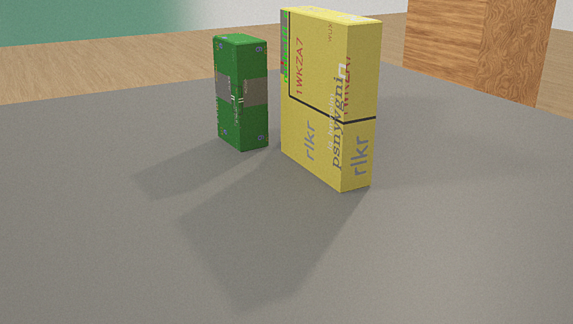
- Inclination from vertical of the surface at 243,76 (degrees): 0 degrees
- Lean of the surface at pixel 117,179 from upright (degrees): 90 degrees
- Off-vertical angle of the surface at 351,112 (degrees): 0 degrees
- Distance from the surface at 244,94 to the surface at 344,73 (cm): 8 cm
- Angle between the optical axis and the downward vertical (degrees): 66 degrees
